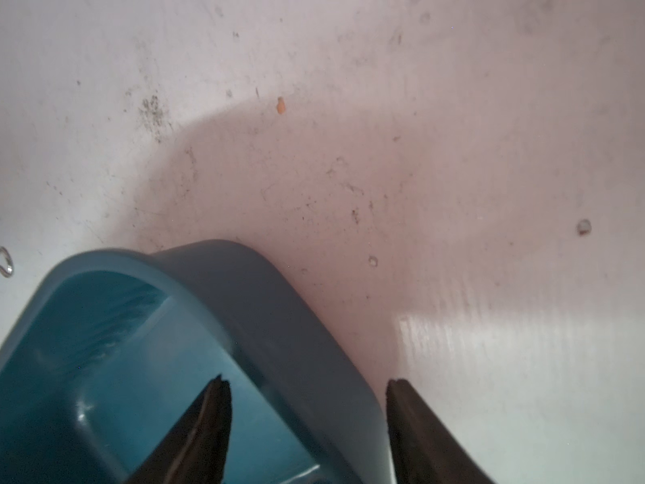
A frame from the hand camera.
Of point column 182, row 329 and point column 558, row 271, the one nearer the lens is point column 558, row 271.
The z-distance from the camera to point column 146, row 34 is 12.9 cm.
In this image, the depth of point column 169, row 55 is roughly 12.8 cm.
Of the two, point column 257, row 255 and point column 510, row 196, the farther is point column 257, row 255.
